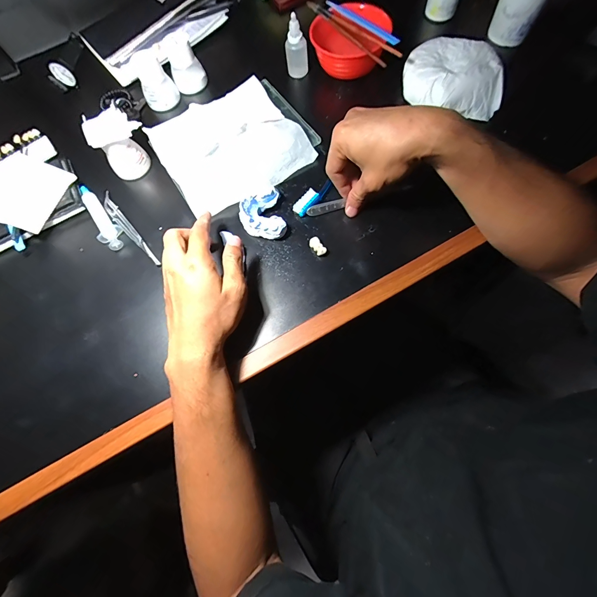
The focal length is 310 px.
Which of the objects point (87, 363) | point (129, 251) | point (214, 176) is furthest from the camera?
point (214, 176)

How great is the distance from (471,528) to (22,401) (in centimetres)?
45.0

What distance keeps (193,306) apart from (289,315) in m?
0.107

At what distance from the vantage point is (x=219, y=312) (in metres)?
0.303

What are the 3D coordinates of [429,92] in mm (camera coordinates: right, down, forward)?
(168, -264, 401)

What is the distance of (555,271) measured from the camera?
1.104 ft

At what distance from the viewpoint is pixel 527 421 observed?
0.332 meters

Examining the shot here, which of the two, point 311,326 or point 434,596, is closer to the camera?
point 434,596

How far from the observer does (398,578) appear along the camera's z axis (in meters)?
0.228

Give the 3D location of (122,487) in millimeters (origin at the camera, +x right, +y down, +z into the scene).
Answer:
(-552, 594, 983)

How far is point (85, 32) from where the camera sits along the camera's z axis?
0.520 m

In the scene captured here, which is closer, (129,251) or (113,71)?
(129,251)

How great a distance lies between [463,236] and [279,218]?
0.218m

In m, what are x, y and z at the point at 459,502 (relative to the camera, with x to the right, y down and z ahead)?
(0.123, 0.155, 0.238)

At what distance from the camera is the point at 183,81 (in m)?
0.478

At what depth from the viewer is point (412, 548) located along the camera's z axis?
0.761ft

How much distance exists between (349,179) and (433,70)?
0.188 metres

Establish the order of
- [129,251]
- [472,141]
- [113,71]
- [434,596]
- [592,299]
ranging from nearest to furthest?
[434,596], [472,141], [592,299], [129,251], [113,71]

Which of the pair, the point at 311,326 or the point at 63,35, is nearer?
the point at 311,326

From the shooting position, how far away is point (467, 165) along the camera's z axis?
0.288 metres

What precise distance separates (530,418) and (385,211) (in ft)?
0.929

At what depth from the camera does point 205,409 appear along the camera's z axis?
28.4 centimetres

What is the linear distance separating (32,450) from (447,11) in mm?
784
